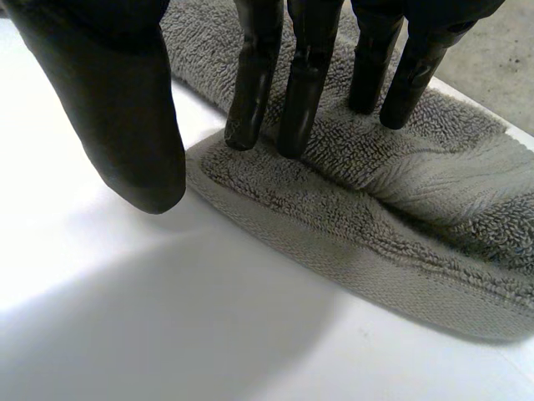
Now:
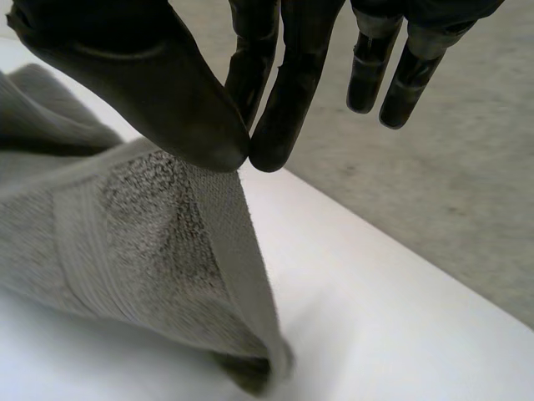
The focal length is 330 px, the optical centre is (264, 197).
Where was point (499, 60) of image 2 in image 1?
out of view
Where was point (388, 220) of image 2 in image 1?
out of view
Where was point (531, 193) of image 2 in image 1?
out of view
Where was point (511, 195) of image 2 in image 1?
out of view
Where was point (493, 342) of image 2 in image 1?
out of view
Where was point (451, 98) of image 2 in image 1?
out of view
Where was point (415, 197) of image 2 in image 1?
out of view
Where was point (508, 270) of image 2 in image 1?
out of view
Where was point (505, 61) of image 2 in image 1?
out of view
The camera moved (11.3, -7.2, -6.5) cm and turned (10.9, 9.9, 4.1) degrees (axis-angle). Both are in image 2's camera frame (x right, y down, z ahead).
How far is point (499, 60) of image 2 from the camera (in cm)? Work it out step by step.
In image 1: out of view, so can't triangulate
Depth by eye ~ 52.1 cm
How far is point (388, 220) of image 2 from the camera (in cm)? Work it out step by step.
In image 1: out of view, so can't triangulate
Depth by eye ~ 65.6 cm
